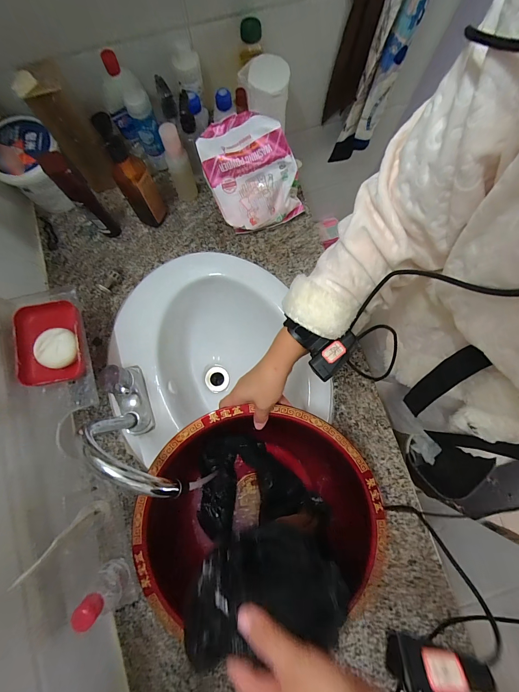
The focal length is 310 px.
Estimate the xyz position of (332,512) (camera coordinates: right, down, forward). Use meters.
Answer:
(0.132, 0.302, 0.555)

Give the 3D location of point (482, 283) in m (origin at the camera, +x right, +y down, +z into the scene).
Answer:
(0.184, -0.052, 0.254)

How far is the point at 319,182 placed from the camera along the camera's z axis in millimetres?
1131

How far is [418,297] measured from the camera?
0.455 metres

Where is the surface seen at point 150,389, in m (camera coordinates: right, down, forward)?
(-0.223, 0.089, 0.629)

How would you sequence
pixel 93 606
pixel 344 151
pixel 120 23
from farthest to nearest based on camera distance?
pixel 344 151, pixel 120 23, pixel 93 606

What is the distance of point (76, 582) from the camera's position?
0.465 m

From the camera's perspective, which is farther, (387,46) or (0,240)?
(387,46)

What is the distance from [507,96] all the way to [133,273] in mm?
660

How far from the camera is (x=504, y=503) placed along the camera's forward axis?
4.323ft

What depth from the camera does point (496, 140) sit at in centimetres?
20.0

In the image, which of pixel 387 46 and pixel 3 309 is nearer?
pixel 3 309

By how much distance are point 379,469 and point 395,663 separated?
392 millimetres

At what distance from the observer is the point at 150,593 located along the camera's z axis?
0.455 m

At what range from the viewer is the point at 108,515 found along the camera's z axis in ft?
1.564

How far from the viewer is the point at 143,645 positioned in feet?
1.794

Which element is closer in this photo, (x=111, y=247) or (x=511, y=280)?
(x=511, y=280)

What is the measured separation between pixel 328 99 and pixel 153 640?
1260mm

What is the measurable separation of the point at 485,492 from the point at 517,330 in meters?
1.544

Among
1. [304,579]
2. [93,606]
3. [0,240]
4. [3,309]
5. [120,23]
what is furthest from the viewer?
[120,23]

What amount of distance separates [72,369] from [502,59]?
1.956 feet

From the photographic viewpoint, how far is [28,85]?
19.87 inches

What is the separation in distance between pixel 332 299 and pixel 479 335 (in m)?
0.155
